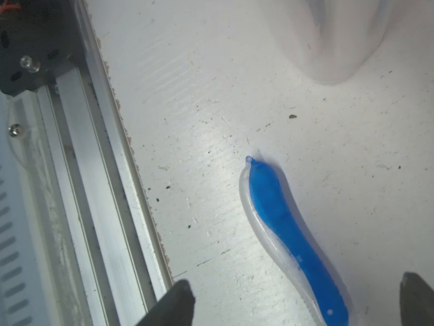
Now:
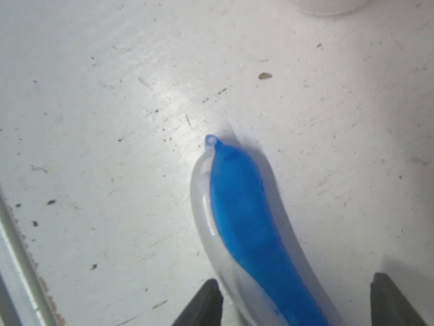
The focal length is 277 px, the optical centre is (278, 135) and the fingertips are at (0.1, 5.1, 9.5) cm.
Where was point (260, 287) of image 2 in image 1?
[282, 243]
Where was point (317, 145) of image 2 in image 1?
[322, 156]
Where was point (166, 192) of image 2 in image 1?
[233, 183]
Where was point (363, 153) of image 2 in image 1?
[350, 161]
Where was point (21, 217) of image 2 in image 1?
[150, 196]
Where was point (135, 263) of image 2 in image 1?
[212, 225]
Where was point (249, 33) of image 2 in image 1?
[284, 92]
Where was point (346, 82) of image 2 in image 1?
[340, 120]
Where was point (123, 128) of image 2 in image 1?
[211, 145]
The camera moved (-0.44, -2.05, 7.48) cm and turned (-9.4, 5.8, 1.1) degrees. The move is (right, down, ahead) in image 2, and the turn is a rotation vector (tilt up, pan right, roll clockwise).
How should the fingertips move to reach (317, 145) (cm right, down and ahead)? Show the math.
Match in image 1: (322, 156)
Lens distortion: small
Corrected for the turn = (322, 156) rotated by (9.4, -5.8, -1.1) degrees = (294, 110)
Parallax in y = 110 - 145 = -35 px
Pixels from centre = 110 - 135 = -25 px
Depth = (focal length * move down - pixels from centre * move ahead) / parallax = (277 * (-2.05) - (-25) * 7.48) / (-35) = (-567.85 - (-187)) / (-35) = -380.85 / (-35) = 10.9 cm
Right of the camera = (x - centre x) * depth / focal length = (317 - 278) * 10.9 / 277 = 1.5 cm
Down from the camera = (y - centre y) * depth / focal length = (145 - 135) * 10.9 / 277 = 0.4 cm
From the fingertips = (right, down, depth) - fingertips = (1.5, 0.4, 10.9) - (0.1, 5.1, 9.5) = (1.4, -4.7, 1.4) cm
Between the fingers? no
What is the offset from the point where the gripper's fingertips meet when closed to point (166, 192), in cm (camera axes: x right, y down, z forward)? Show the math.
Match in image 1: (233, 183)
Lens distortion: small
Corrected for the turn = (233, 183) rotated by (9.4, -5.8, -1.1) degrees = (205, 139)
Parallax in y = 139 - 192 = -53 px
Pixels from centre = 139 - 135 = 4 px
Depth = (focal length * move down - pixels from centre * move ahead) / parallax = (277 * (-2.05) - 4 * 7.48) / (-53) = (-567.85 - 29.92) / (-53) = -597.77 / (-53) = 11.3 cm
Right of the camera = (x - centre x) * depth / focal length = (166 - 278) * 11.3 / 277 = -4.6 cm
Down from the camera = (y - centre y) * depth / focal length = (192 - 135) * 11.3 / 277 = 2.3 cm
From the fingertips = (right, down, depth) - fingertips = (-4.6, 2.3, 11.3) - (0.1, 5.1, 9.5) = (-4.7, -2.8, 1.8) cm
Between the fingers? no
